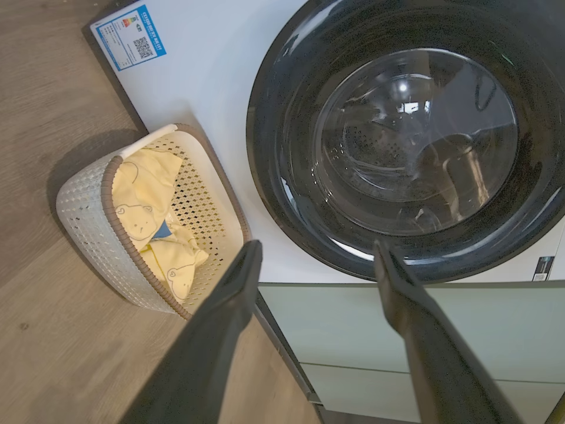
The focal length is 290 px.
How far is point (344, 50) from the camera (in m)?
0.369
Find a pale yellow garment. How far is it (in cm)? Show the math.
Position in the image: (172, 254)
Endpoints: (156, 238), (194, 276)
Span in the image = √((194 - 156)² + (276 - 238)²) = 54 px
Real span ≈ 9.4 cm
Distance = focal length × real span / span in the image = 290 × 9.4 / 54 = 50.5 cm
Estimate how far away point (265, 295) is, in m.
0.780
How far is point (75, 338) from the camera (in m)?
0.422
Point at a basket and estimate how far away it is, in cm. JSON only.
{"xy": [206, 208], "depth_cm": 59.7}
